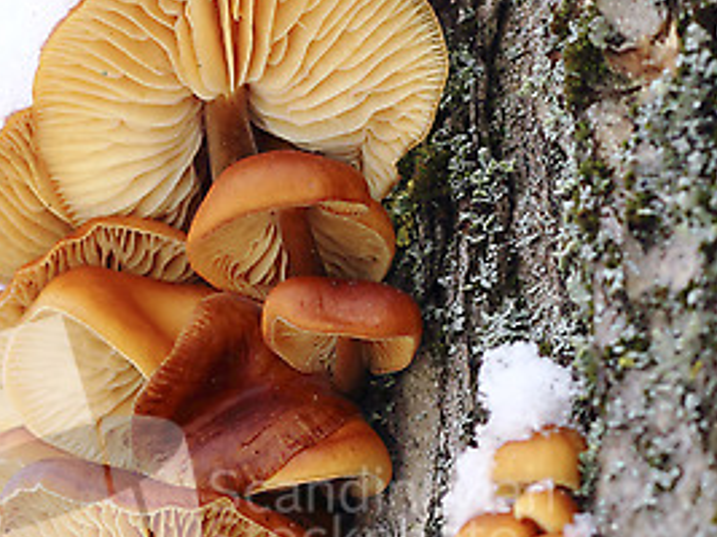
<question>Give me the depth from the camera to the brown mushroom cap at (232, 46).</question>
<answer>Its depth is about 28.9 centimetres.</answer>
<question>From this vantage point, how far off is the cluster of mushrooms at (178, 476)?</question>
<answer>I'd say 28.1 centimetres.</answer>
